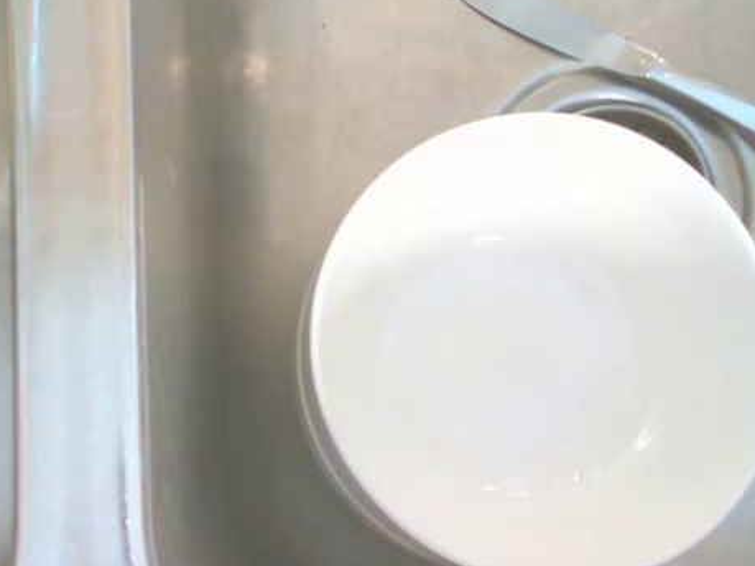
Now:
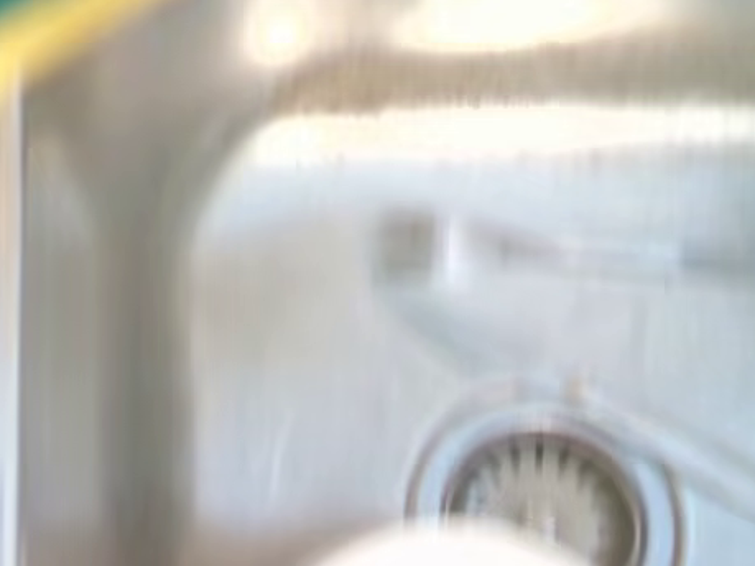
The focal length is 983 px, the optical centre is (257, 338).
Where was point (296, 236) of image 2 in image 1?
out of view
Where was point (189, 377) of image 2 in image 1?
[256, 56]
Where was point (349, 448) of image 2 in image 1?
[415, 127]
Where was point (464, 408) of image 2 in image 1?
[531, 86]
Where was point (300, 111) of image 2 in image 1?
out of view
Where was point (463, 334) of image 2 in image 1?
[531, 10]
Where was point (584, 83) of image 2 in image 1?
out of view
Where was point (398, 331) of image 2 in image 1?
[466, 8]
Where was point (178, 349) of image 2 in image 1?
[244, 28]
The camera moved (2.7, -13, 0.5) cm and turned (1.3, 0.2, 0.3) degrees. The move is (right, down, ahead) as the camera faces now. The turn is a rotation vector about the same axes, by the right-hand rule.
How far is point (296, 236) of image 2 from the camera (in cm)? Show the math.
Same point in image 1: out of view, so can't triangulate
Depth by eye ≈ 42.6 cm
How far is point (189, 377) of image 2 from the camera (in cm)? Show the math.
Same point in image 1: (256, 56)
Lens distortion: small
With the camera's turn undone = (256, 56) rotated by (-1.3, -0.2, -0.3) degrees = (251, 80)
Disparity in y = 80 - 377 = -297 px
Pixels from centre = 80 - 338 = -258 px
Depth = (focal length * move down - pixels from centre * move ahead) / disparity = (983 * (-13) - (-258) * 0.5) / (-297) = (-12779 - (-129)) / (-297) = -12650 / (-297) = 42.6 cm
